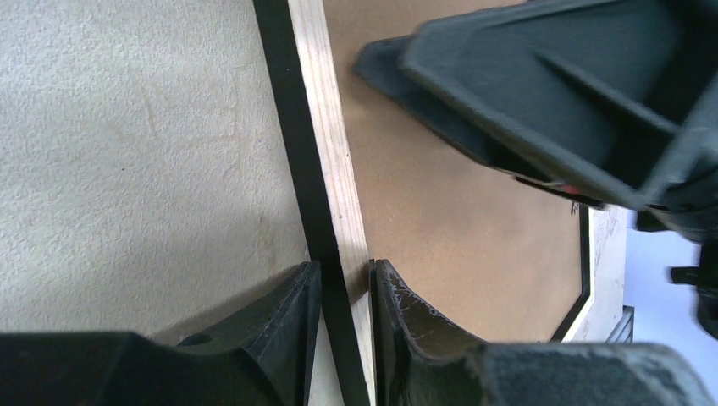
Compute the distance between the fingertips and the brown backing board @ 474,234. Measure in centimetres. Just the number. 12.0
